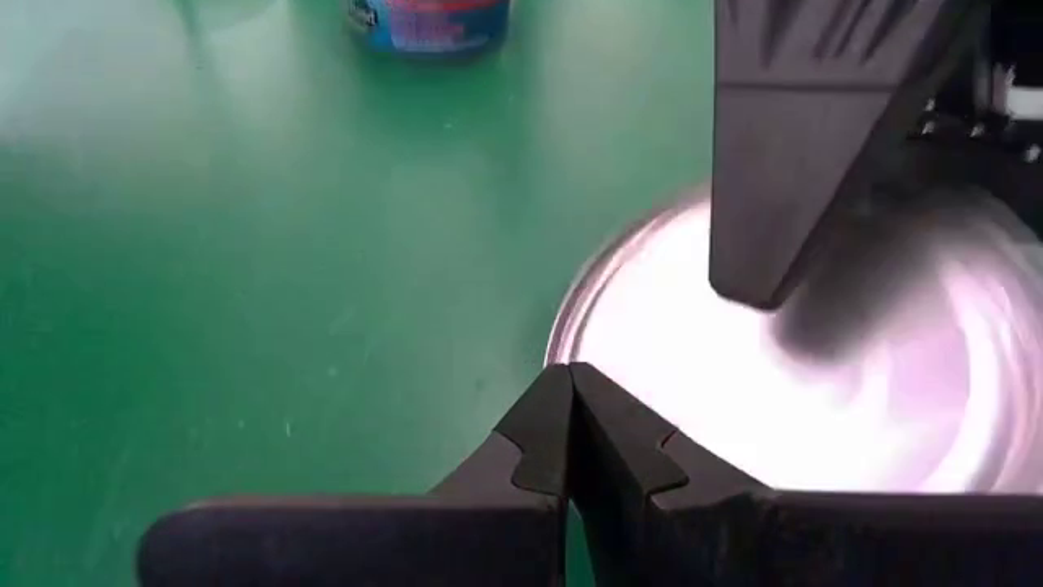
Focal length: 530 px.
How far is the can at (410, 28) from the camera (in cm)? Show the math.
Real span ≈ 6.2 cm
Opposite edges: (352, 28), (506, 28)
Apparent span = 506 - 352 = 154 px
Distance = focal length · real span / apparent span = 530 · 6.2 / 154 = 21.3 cm
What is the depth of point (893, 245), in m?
0.105
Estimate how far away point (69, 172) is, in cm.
15.7
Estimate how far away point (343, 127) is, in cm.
17.7
